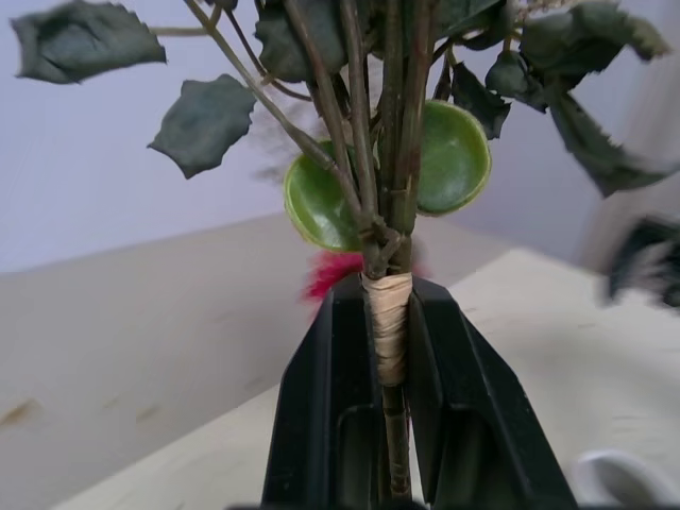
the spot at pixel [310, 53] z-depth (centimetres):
8.0
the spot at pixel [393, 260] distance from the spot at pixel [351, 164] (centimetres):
2.1
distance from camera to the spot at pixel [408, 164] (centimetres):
8.1
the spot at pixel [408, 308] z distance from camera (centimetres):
8.5
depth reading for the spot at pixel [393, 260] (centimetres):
8.6
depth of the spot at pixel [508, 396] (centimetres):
6.4
